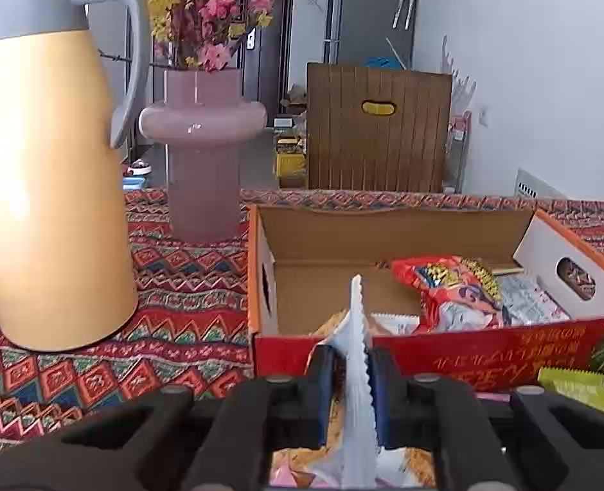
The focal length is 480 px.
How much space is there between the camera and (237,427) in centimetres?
7.9

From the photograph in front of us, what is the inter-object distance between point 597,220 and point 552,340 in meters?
0.51

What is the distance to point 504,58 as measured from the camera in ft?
5.61

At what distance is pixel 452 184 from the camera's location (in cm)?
219.1

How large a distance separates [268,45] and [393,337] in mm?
4630

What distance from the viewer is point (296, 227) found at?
1.613ft

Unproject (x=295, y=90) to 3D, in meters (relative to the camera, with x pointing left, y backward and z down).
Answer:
(0.068, -3.933, -1.312)

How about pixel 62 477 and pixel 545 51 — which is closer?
pixel 62 477

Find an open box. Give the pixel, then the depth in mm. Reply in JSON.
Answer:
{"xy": [424, 350], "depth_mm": 291}

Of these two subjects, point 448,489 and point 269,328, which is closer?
point 448,489

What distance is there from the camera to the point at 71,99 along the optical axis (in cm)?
30.3

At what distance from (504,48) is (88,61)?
1.81 metres

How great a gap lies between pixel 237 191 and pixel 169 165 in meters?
0.09

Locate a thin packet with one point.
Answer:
(360,389)

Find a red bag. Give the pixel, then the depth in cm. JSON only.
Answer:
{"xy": [450, 289], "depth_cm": 40.8}

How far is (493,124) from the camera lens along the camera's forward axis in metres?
1.82

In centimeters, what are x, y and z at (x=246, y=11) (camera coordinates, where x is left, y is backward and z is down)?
(6.3, -46.2, -24.5)

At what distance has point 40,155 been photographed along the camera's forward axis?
29.9 cm

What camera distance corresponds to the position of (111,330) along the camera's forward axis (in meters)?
0.38

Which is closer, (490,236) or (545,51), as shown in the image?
(490,236)
